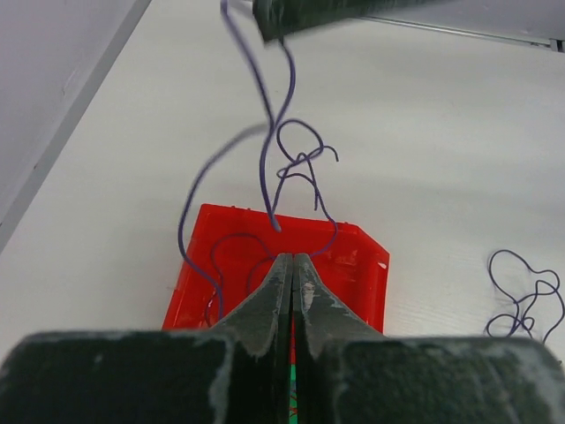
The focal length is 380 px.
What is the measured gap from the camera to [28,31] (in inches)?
16.97

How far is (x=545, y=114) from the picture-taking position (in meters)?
0.481

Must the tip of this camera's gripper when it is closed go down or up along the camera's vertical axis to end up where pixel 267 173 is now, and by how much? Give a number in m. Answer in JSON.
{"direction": "up", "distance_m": 0.064}

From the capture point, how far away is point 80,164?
457 millimetres

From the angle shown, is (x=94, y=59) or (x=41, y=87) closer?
(x=41, y=87)

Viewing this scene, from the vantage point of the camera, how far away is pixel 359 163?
45.1cm

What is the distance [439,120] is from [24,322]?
1.685 ft

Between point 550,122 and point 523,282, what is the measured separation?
9.08 inches

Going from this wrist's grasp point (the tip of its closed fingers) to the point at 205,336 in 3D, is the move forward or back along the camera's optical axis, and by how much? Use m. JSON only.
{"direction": "back", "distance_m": 0.115}

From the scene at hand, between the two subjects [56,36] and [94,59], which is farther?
[94,59]

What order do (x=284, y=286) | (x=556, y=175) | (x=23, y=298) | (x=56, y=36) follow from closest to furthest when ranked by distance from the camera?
(x=284, y=286) → (x=23, y=298) → (x=556, y=175) → (x=56, y=36)

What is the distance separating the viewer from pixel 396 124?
1.567 feet

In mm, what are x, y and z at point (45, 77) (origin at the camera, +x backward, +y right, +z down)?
(-467, -284, -162)

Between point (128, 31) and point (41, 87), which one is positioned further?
point (128, 31)

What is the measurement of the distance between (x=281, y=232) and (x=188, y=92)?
262 mm

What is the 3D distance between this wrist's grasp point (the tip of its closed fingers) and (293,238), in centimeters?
20.8

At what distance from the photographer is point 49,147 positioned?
47.5cm

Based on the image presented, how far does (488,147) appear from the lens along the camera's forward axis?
0.459m

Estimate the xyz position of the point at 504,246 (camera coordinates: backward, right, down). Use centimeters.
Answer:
(-40.2, 24.1, 3.8)

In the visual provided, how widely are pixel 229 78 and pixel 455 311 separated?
15.60 inches

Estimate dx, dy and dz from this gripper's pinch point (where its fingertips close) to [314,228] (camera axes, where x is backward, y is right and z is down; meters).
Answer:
(-0.186, 0.024, -0.005)

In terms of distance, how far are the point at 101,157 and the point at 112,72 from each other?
0.452 ft

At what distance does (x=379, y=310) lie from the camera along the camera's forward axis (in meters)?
0.340

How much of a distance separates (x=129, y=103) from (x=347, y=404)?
53.2 cm

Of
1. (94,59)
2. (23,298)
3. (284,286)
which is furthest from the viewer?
(94,59)

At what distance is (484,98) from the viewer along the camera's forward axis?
19.47 inches

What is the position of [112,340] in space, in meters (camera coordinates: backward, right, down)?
(-0.034, -0.015, 0.011)
